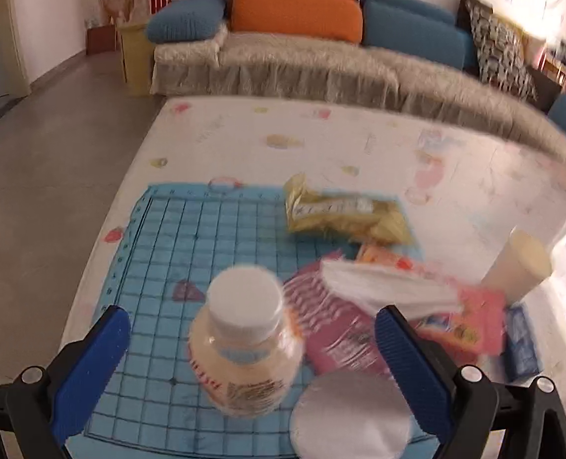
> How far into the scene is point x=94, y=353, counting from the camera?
About 7.6 cm.
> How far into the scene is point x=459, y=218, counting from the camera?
About 41.2 cm.
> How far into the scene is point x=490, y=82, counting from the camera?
About 151.7 cm.
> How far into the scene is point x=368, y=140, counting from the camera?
About 53.4 cm.
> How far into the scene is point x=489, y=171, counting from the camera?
About 54.6 cm.
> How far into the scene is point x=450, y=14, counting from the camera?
About 155.7 cm.
